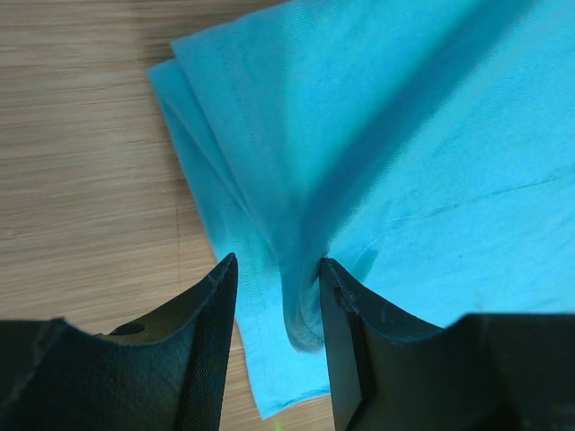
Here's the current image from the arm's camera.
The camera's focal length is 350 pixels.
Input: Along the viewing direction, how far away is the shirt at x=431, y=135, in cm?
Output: Maybe 14.9 cm.
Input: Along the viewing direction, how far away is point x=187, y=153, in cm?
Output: Maybe 13.1 cm.
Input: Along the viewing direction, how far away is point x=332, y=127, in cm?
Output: Maybe 13.9 cm.
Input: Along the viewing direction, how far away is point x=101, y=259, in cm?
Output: Maybe 15.3 cm.
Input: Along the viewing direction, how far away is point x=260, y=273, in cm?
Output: Maybe 18.4 cm.
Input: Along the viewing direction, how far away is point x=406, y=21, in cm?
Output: Maybe 12.0 cm.
